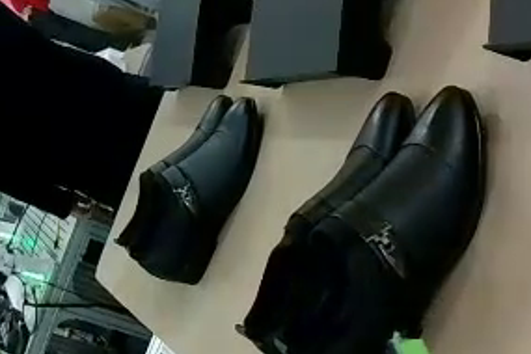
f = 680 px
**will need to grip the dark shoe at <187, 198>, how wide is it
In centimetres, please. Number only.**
12.1

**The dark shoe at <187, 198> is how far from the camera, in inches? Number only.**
34.7

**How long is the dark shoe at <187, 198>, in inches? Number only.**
10.0

